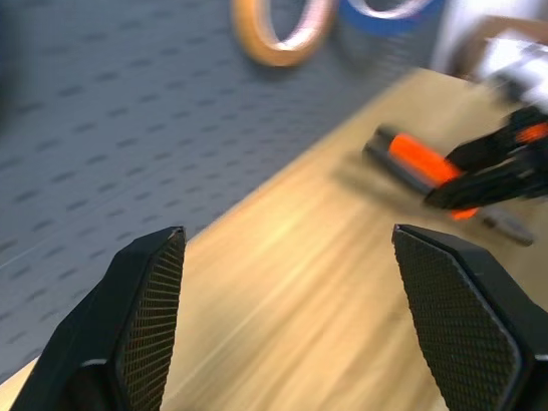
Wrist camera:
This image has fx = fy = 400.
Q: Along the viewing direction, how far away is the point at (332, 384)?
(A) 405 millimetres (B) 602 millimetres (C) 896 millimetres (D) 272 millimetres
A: (D)
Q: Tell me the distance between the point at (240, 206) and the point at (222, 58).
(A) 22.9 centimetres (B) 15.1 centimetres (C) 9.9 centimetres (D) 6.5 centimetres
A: (B)
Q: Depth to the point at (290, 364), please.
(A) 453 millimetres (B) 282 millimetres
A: (B)
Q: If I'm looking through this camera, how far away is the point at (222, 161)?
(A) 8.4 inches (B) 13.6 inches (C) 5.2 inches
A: (B)
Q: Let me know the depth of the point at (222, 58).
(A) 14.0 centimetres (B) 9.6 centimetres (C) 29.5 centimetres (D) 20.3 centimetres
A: (C)
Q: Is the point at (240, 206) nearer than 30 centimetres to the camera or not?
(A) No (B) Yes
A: (A)
